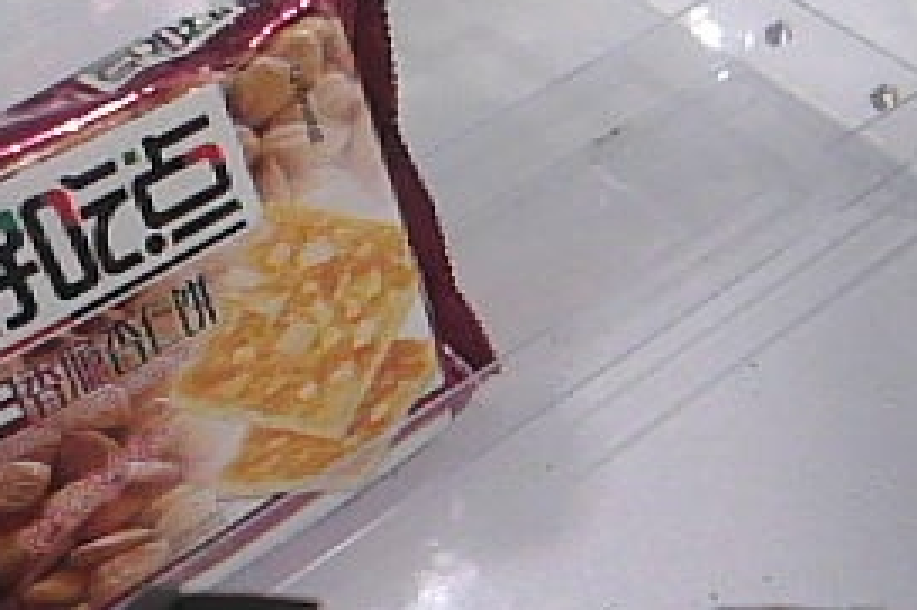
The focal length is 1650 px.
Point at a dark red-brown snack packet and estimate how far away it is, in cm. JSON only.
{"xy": [150, 315], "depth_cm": 36.2}
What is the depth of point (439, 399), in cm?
42.7
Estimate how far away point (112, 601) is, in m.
0.38
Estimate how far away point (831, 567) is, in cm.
42.0
